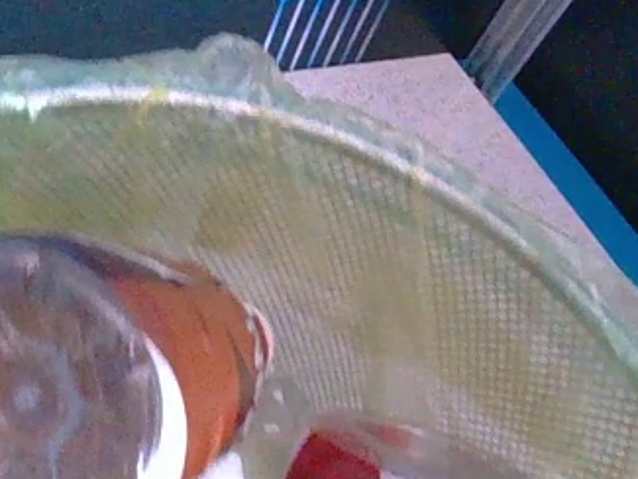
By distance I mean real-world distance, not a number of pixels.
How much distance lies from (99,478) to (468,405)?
0.159m

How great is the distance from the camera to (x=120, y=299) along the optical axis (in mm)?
123

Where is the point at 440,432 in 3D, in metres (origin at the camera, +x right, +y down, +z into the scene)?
(0.041, 0.065, 0.261)

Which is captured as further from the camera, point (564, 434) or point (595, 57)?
point (595, 57)

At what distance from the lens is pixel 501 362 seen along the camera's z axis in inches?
9.43

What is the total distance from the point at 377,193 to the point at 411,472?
0.262 feet

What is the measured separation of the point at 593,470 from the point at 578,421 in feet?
0.046

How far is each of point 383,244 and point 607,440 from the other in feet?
0.274

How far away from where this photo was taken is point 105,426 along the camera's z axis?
0.122 metres

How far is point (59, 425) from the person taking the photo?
0.405 feet

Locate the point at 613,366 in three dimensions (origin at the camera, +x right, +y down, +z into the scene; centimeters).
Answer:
(7.9, 3.5, 21.4)

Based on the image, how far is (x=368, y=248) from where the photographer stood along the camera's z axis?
0.797 feet

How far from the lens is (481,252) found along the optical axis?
8.95 inches

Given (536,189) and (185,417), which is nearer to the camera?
(185,417)

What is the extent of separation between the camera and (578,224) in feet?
2.301

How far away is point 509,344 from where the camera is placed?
23.5 cm

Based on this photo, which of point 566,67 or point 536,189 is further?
point 566,67

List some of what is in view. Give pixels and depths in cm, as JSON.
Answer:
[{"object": "red-brown-labelled bottle", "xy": [42, 383], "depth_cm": 12.4}]
